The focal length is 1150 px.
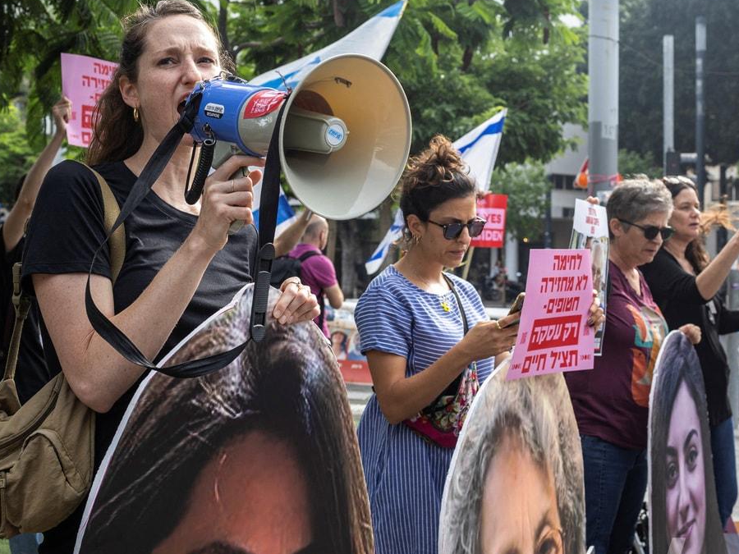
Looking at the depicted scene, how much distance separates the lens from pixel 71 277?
1776 millimetres

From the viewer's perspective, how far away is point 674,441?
149 inches

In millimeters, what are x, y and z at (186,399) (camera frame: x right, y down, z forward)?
(-287, 193, 1822)

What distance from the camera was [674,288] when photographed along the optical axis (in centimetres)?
474

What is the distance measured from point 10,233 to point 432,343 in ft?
6.12

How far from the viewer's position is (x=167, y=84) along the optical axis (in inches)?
77.1

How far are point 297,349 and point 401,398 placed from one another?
3.19 feet

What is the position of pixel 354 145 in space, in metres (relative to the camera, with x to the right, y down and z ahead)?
(-0.02, -0.21, 1.85)

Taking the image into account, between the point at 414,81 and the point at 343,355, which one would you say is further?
the point at 343,355

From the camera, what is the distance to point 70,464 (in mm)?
1751

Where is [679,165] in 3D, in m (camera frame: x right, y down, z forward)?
(4.75, -1.71, 17.50)

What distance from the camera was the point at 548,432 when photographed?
300 cm

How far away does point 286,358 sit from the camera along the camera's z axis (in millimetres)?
1987

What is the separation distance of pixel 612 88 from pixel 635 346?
3.00 metres

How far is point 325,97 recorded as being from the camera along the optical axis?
1.81 m

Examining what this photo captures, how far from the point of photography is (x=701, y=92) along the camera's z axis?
21.3 metres

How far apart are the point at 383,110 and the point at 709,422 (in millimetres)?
3219

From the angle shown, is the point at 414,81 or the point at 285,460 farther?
the point at 414,81

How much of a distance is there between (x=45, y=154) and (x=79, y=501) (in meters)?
2.80

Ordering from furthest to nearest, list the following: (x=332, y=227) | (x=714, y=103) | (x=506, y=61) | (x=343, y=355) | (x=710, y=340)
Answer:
1. (x=714, y=103)
2. (x=506, y=61)
3. (x=332, y=227)
4. (x=343, y=355)
5. (x=710, y=340)

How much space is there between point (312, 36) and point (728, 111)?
27.7m

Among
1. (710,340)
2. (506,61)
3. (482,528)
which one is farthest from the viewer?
(506,61)

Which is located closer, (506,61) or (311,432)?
(311,432)
